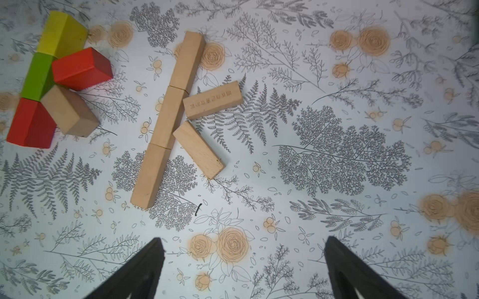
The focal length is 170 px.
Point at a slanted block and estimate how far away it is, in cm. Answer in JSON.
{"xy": [63, 35], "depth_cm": 23.3}
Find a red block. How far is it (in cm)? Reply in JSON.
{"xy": [82, 70], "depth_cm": 22.1}
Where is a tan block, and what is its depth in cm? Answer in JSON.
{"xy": [67, 108], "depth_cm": 21.7}
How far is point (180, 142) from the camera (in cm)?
21.4
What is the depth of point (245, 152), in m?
0.220
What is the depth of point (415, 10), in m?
0.219
